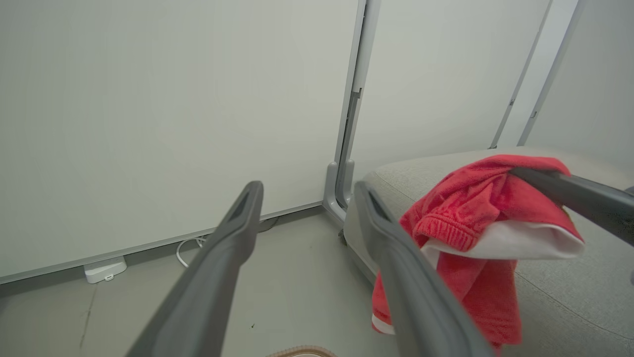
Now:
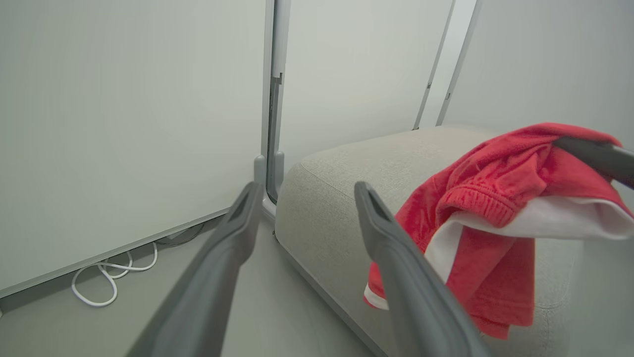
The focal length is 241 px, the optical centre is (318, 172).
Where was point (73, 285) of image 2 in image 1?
[177, 253]
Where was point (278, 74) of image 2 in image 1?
[358, 89]
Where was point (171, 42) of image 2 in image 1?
[276, 63]
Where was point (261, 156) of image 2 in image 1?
[334, 163]
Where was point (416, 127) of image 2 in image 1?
[493, 145]
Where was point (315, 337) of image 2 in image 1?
[374, 337]
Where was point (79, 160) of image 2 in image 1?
[199, 153]
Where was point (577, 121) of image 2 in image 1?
out of view
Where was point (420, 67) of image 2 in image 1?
[503, 83]
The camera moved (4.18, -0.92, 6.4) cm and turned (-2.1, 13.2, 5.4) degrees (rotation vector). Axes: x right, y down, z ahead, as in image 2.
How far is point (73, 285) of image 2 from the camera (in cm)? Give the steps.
In image 1: (177, 253)
Lens distortion: too large to triangulate
Estimated depth ≈ 55.0 cm
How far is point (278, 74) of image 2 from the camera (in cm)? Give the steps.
In image 1: (358, 89)
Lens distortion: small
Corrected for the turn = (358, 89) rotated by (2.1, -13.2, -5.4) degrees = (294, 79)
Disparity in x = 294 − 278 = 16 px
Pixels from centre = 294 − 318 = -24 px
Depth = (focal length × move right − pixels from centre × move ahead) ÷ disparity = (241 × 4.18 − (-24) × 6.4) ÷ 16 = (1007.38 − (-153.6)) ÷ 16 = 1160.98 ÷ 16 = 72.6 cm
